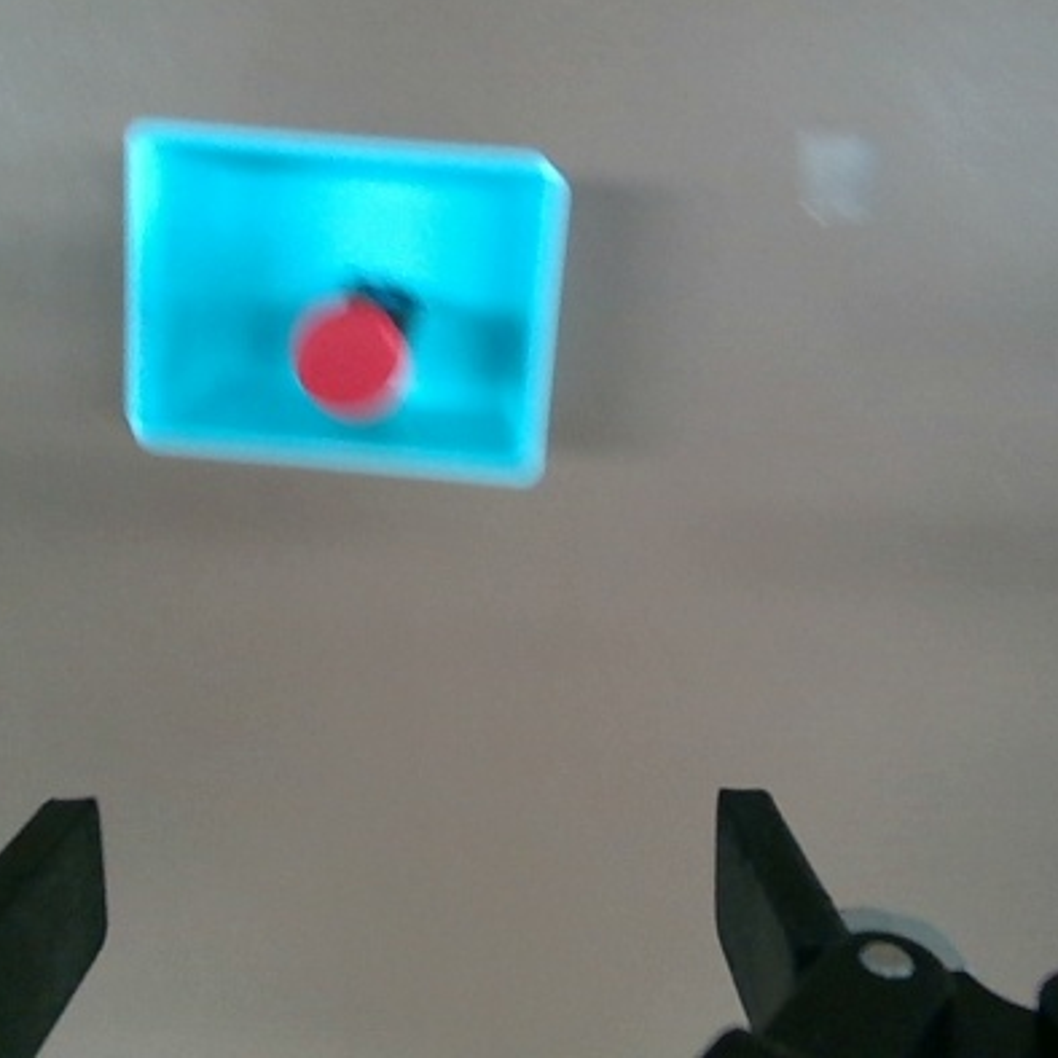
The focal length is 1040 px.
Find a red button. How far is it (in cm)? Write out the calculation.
Pixel: (350, 345)
Edge pixels: (316, 313), (391, 407)
Size in the image = sqrt((391 - 316)**2 + (407 - 313)**2) = 120 px
Real size ~ 4.0 cm
Depth = focal length * real size / size in the image = 1040 * 4.0 / 120 = 34.7 cm
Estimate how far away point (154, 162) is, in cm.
35.5
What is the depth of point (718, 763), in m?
0.46
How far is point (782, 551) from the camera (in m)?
0.44
